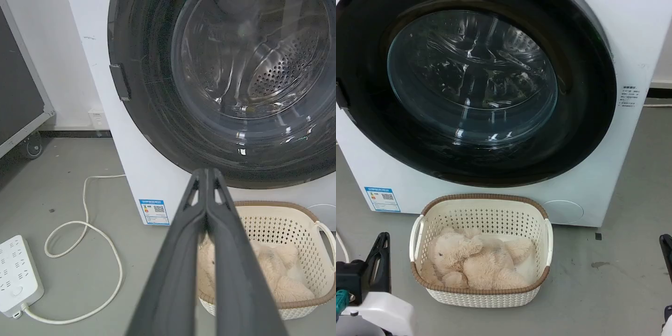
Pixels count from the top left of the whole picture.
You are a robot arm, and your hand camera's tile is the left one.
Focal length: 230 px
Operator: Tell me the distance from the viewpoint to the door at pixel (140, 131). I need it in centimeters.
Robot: 47.3 centimeters
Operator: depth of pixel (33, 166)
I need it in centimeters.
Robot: 117.7 centimeters
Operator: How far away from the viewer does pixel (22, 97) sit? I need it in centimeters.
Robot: 107.5 centimeters
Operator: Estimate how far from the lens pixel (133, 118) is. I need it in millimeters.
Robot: 455 millimeters
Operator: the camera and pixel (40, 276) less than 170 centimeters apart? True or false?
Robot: True
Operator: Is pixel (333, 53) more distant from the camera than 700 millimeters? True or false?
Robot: False
